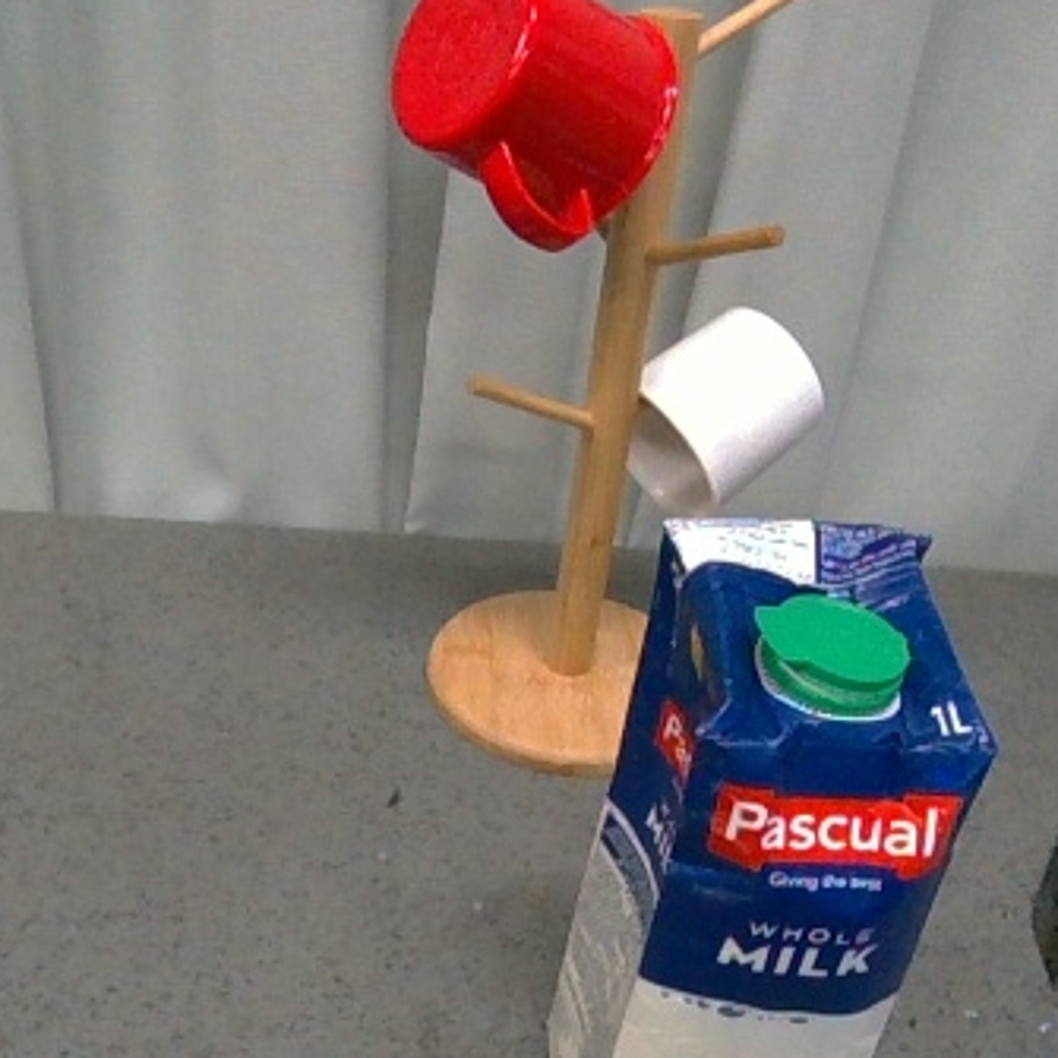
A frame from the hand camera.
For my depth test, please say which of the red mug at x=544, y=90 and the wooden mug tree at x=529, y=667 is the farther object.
I'd go with the wooden mug tree.
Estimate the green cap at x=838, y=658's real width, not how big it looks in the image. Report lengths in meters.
That'd be about 0.033 meters.
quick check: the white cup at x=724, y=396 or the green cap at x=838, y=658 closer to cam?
I'd say the green cap.
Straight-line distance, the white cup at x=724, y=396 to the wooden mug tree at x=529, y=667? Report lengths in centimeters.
Roughly 15.3 centimeters in a straight line.
